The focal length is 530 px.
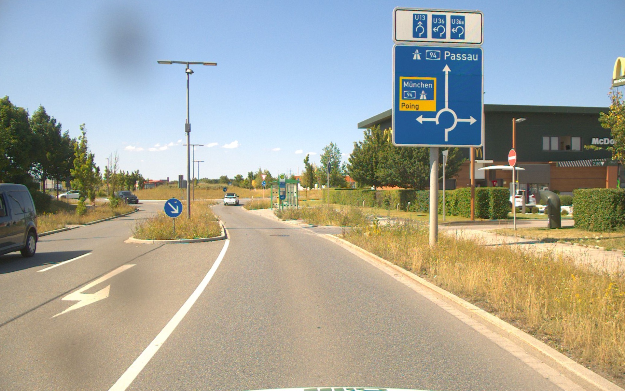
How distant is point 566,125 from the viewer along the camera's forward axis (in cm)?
5504

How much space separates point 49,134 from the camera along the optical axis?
50.9 m

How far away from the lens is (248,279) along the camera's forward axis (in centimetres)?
963

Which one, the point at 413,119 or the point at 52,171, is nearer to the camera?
the point at 413,119

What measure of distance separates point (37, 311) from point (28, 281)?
313cm

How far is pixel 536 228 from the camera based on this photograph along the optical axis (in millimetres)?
19875

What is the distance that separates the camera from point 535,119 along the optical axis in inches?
2140

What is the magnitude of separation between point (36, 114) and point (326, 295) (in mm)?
52385

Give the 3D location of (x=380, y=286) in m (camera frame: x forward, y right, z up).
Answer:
(9.05, 1.09, -1.54)

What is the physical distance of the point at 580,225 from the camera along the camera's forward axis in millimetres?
19722

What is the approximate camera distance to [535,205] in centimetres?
3267

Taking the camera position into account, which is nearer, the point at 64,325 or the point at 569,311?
the point at 569,311

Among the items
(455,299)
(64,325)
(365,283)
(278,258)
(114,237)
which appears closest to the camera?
(64,325)

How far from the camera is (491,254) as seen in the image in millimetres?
10884

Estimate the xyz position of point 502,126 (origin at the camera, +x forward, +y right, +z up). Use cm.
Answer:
(5281, 1856, 628)

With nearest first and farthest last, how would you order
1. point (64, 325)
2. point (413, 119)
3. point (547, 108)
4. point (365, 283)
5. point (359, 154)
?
point (64, 325), point (365, 283), point (413, 119), point (359, 154), point (547, 108)

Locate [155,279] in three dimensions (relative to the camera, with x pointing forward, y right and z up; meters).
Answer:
(9.46, -2.91, -1.49)

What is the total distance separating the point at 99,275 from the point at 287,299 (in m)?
4.23

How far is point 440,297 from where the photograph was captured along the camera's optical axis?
8086mm

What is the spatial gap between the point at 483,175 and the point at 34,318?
5091cm

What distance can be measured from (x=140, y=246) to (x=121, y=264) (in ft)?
13.6

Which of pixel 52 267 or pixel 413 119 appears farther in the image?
pixel 413 119

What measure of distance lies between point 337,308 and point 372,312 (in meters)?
0.53
